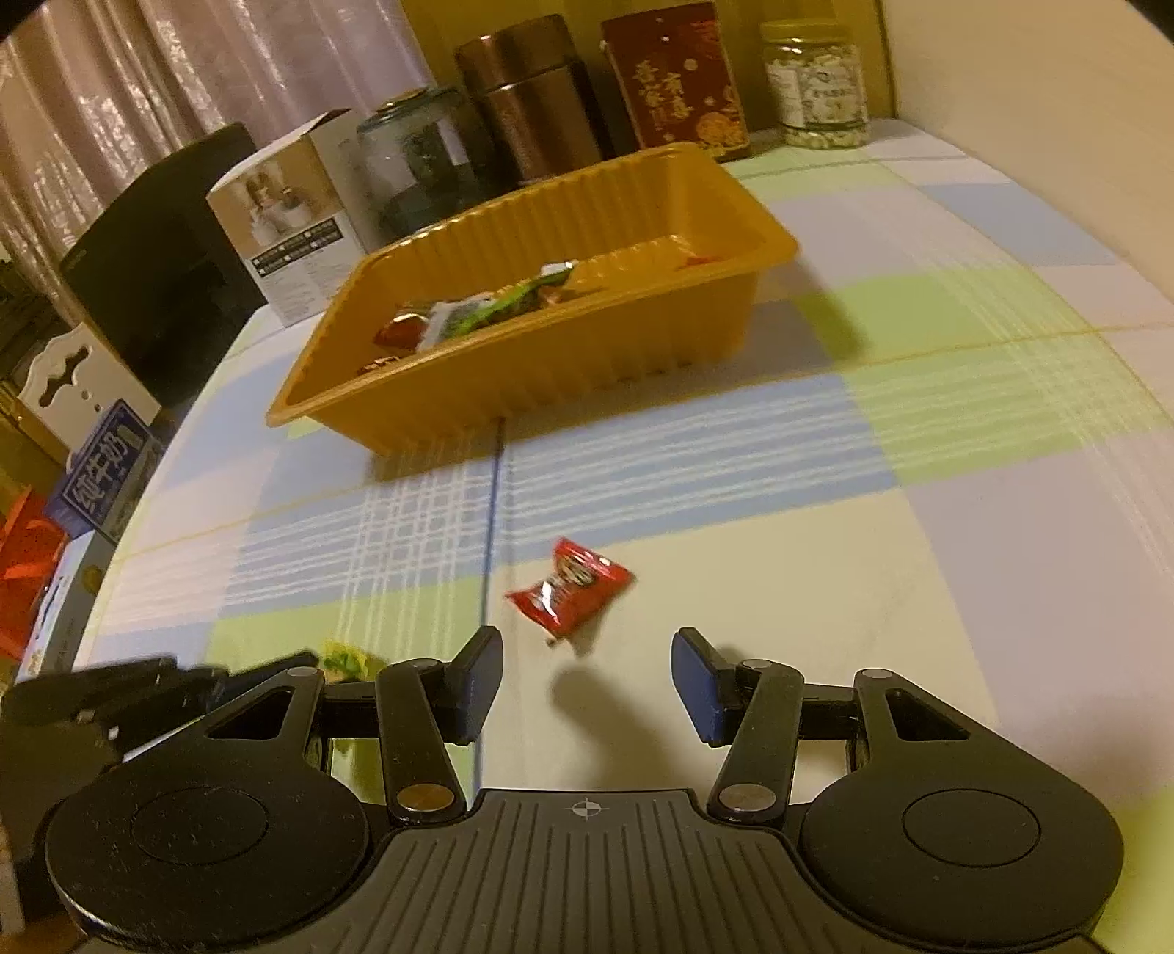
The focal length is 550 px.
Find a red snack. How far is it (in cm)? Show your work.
Position in the image: (585, 581)
Edges: (536, 622), (599, 554)
Size in the image = sqrt((599 - 536)**2 + (622 - 554)**2) = 93 px
Actual size ~ 3.4 cm
Distance from the camera = focal length * actual size / size in the image = 550 * 3.4 / 93 = 20.1 cm
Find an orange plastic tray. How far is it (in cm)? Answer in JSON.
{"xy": [637, 213], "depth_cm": 35.3}
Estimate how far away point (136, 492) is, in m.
0.683
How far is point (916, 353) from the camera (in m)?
0.228
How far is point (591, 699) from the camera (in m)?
0.178
